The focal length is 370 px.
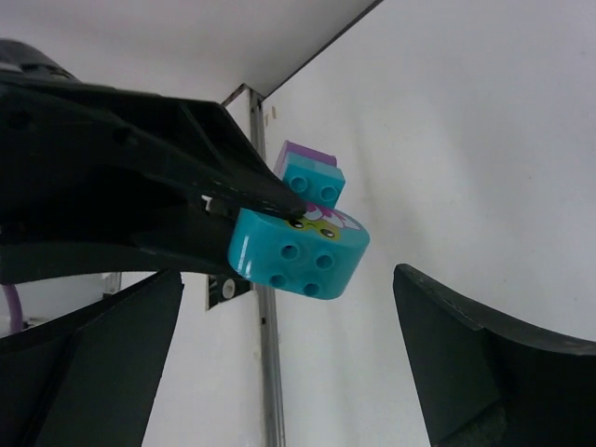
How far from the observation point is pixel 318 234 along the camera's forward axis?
0.543 ft

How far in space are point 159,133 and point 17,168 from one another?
60 millimetres

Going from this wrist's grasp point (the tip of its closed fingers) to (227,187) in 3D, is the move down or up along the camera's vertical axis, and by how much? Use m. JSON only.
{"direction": "up", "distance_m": 0.036}

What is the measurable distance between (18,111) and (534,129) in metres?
0.368

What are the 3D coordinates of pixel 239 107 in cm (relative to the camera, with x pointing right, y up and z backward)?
(-11.4, 22.6, -70.0)

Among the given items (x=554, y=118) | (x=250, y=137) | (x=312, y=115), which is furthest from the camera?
(x=250, y=137)

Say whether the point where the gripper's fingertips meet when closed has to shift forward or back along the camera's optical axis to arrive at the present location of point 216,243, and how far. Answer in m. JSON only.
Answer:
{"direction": "forward", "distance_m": 0.043}

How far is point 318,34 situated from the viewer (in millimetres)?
642

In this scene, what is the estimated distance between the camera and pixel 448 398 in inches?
3.76

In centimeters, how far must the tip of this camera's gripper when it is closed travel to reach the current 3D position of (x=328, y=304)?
29.6

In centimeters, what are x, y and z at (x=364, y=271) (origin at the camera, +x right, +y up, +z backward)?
(7.2, -5.0, -41.0)

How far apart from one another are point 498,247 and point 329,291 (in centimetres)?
21.6

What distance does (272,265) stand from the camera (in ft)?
0.546

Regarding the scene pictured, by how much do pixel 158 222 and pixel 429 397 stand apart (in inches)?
5.87

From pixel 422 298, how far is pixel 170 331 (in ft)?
0.300

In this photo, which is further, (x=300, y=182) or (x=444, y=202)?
(x=444, y=202)

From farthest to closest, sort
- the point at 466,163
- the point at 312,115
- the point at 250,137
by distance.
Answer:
the point at 250,137, the point at 312,115, the point at 466,163

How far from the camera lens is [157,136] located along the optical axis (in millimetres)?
176

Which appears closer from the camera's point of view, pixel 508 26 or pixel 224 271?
pixel 224 271

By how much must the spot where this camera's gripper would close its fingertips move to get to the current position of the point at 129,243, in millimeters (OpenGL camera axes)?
(-74, 11, -21)

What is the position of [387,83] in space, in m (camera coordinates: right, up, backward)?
(0.111, 0.180, -0.462)

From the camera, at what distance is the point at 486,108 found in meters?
0.361

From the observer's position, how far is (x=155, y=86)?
0.695 metres

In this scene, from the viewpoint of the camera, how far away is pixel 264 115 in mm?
644

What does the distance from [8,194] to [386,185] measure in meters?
0.351

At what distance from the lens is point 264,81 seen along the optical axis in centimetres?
71.9

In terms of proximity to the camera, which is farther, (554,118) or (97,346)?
(554,118)
